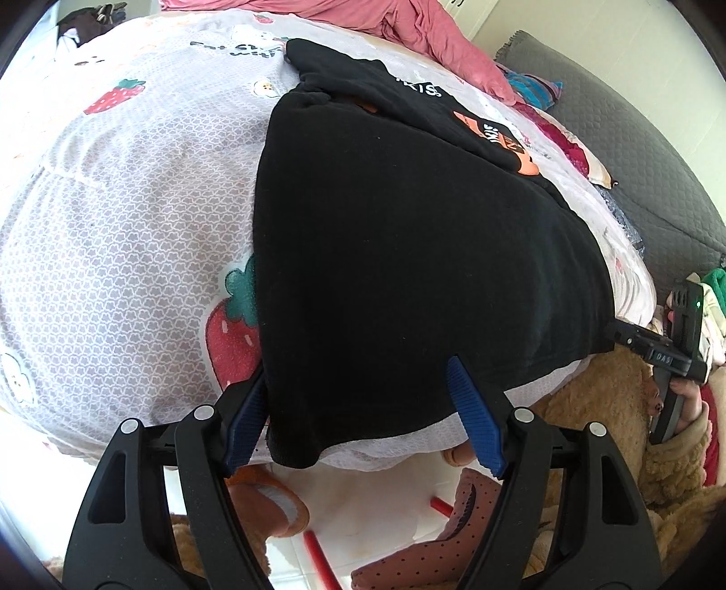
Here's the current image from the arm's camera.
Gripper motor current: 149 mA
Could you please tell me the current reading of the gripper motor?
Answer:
149 mA
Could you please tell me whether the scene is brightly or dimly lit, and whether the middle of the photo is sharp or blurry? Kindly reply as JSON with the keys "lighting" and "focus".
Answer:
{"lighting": "bright", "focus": "sharp"}
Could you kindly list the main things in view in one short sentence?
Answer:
I can see a black garment on a bed, a pink blanket, a grey quilted headboard, gripper jaws, and a person's hand holding a black device.
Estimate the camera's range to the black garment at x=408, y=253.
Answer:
12.8 centimetres
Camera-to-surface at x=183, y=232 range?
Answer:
9.2 centimetres
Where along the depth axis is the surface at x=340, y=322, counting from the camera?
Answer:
10.5 centimetres
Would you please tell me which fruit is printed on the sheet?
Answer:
Red strawberries
